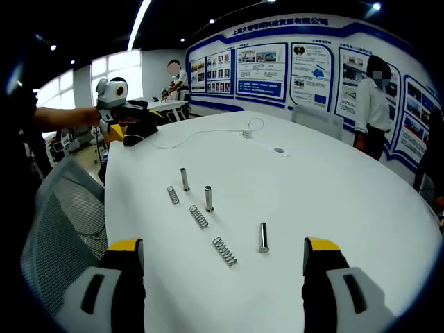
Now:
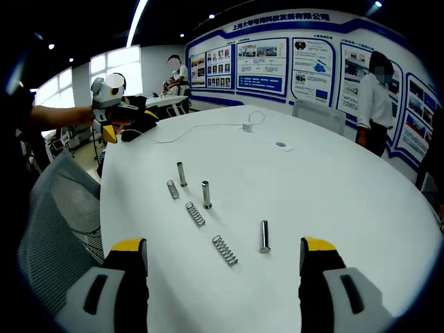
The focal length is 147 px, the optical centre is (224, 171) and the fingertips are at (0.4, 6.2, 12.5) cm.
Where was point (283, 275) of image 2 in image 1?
[281, 274]
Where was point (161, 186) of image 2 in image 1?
[162, 192]
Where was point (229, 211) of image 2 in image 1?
[229, 213]
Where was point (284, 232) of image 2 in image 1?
[284, 234]
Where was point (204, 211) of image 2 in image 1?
[206, 214]
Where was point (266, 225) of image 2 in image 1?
[265, 227]
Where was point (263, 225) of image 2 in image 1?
[262, 227]
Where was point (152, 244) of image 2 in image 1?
[153, 246]
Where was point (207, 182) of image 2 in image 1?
[209, 187]
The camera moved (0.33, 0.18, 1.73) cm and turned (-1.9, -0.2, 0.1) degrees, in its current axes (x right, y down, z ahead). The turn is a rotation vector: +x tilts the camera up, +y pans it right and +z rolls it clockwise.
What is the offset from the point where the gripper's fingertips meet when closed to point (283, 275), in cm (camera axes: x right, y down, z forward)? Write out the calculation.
In image 1: (281, 274)
Lens distortion: too large to triangulate
Depth by eye ≈ 15.7 cm
Right of the camera ≈ 8.4 cm
Down from the camera ≈ 14.9 cm
From the fingertips = (right, down, depth) − fingertips = (8.4, 14.9, 15.7) − (0.4, 6.2, 12.5) = (8.0, 8.7, 3.2) cm
Between the fingers? no
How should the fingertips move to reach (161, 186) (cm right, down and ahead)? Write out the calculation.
In image 1: (162, 192)
Lens distortion: small
With the camera's turn undone = (162, 192) rotated by (1.9, 0.2, -0.1) degrees = (163, 187)
Parallax in x = 163 − 161 = 2 px, too small to triangulate
Depth by eye ≈ 31.7 cm
Right of the camera ≈ -14.7 cm
Down from the camera ≈ 3.6 cm
From the fingertips = (right, down, depth) − fingertips = (-14.7, 3.6, 31.7) − (0.4, 6.2, 12.5) = (-15.1, -2.6, 19.2) cm
Between the fingers? no
